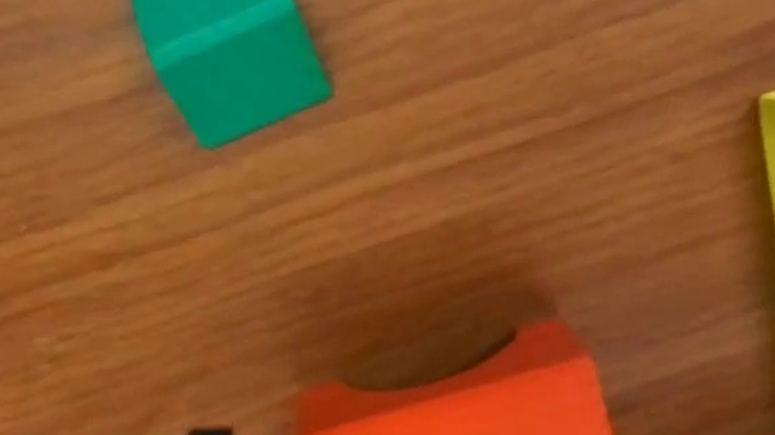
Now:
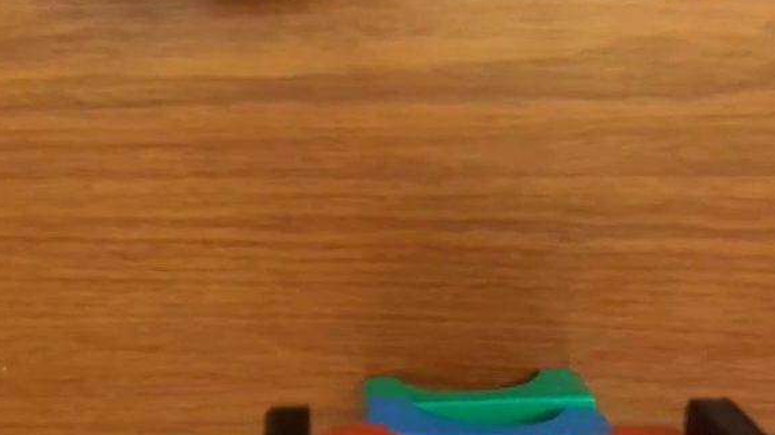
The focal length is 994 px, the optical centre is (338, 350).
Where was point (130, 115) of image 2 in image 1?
out of view
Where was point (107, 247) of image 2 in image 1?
out of view
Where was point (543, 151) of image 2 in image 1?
out of view
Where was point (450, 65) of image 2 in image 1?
out of view
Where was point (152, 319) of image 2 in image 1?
out of view
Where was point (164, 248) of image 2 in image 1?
out of view
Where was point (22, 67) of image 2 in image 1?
out of view
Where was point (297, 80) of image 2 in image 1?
out of view
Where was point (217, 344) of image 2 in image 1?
out of view
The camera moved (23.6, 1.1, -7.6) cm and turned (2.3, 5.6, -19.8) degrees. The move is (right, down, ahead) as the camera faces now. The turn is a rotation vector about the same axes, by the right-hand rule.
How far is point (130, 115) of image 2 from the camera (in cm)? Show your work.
Match in image 1: out of view, so can't triangulate
Depth by eye ≈ 28.0 cm
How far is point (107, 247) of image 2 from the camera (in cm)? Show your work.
Match in image 1: out of view, so can't triangulate
Depth by eye ≈ 29.0 cm
